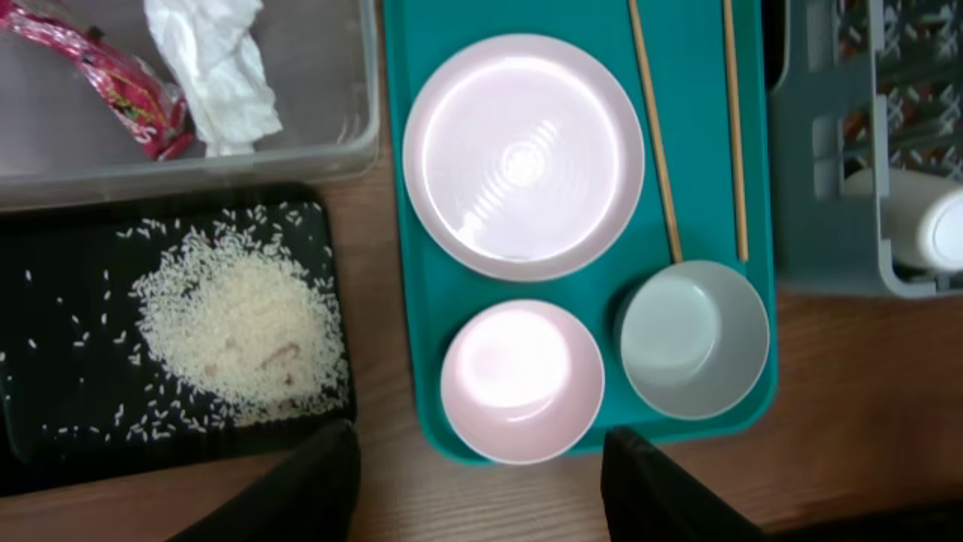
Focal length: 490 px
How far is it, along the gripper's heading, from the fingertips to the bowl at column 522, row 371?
~25.0 cm

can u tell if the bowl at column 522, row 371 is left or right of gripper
right

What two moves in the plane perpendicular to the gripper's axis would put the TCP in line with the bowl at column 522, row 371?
3.2 cm right and 17.4 cm down

